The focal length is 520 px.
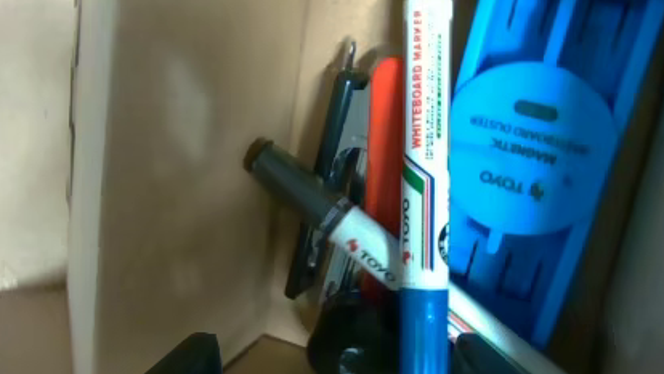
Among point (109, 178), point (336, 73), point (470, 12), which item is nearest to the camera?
point (109, 178)

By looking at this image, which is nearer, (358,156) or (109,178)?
(109,178)

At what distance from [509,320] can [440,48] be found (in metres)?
0.090

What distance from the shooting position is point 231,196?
0.618ft

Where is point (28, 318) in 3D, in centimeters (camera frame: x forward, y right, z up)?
(23.3, -13.7, -5.9)

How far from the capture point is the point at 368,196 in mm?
183

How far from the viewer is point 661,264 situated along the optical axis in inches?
5.19

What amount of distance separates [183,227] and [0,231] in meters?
0.137

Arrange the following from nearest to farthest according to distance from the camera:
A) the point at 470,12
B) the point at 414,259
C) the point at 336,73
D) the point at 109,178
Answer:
1. the point at 109,178
2. the point at 414,259
3. the point at 470,12
4. the point at 336,73

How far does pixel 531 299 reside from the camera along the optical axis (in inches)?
6.63

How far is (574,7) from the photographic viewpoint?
0.489ft

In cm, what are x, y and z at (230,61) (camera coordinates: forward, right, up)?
(16.8, -3.3, 4.1)

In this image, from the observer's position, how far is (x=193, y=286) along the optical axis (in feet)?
0.585

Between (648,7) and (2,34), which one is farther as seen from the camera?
(2,34)

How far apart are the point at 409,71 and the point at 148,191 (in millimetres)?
86

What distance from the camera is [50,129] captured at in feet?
0.803

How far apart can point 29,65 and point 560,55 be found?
22.1cm

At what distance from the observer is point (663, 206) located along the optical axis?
5.48 inches

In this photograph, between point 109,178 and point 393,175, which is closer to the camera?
point 109,178

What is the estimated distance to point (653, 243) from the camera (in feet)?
0.461

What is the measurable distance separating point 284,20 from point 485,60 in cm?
7.6

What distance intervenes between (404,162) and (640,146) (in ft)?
0.248

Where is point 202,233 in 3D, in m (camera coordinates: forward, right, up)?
(0.176, -0.044, -0.016)
